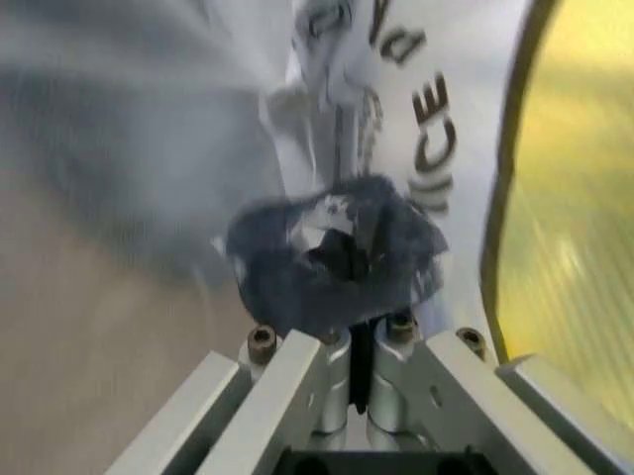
The image puts pixel <332, 260> at a depth of 118 millimetres.
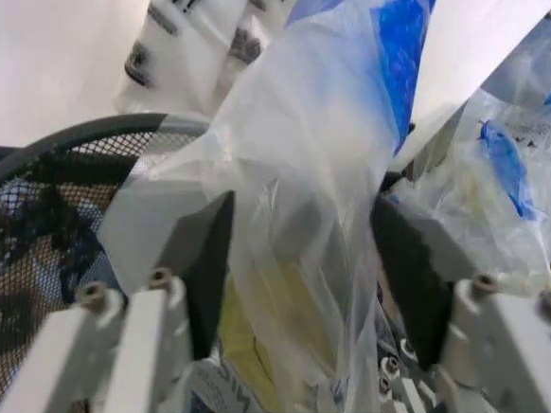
The image puts pixel <266, 12> at a depth of 355 millimetres.
